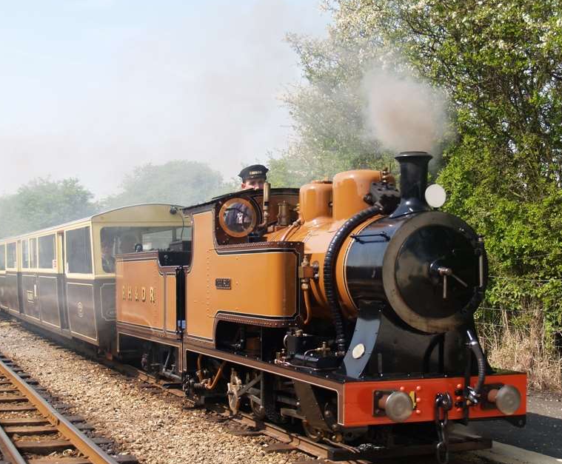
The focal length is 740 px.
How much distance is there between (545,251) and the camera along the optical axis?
9.01 m

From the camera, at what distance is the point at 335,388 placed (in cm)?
512

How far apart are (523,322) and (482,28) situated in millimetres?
3867

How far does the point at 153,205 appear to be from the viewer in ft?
38.6

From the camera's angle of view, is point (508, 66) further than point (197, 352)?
Yes

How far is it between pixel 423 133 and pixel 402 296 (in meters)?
4.74

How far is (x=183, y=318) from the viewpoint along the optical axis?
831 centimetres

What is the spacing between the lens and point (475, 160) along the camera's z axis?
10398mm

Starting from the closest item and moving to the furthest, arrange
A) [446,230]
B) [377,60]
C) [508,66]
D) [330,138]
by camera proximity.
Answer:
[446,230] → [508,66] → [377,60] → [330,138]

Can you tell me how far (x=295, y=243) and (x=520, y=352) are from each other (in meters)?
4.21

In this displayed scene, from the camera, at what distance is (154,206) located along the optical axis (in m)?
11.8

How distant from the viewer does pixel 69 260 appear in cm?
1268

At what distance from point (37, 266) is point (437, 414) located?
1213cm

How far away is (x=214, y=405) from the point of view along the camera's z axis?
8225 mm

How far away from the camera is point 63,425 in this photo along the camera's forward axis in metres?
7.16

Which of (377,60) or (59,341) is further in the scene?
(59,341)

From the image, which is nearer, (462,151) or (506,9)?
(506,9)

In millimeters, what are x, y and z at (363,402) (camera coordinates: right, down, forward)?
(564, 1175, 5076)

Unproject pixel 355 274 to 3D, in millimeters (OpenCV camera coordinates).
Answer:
(559, 325, 5602)

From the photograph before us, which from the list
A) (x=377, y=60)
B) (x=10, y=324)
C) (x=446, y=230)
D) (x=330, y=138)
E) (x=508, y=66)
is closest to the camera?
(x=446, y=230)

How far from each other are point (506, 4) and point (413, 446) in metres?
5.77

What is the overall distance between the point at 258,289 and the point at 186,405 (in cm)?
262

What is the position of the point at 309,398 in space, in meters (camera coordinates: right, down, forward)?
(0.21, 1.27, 5.64)
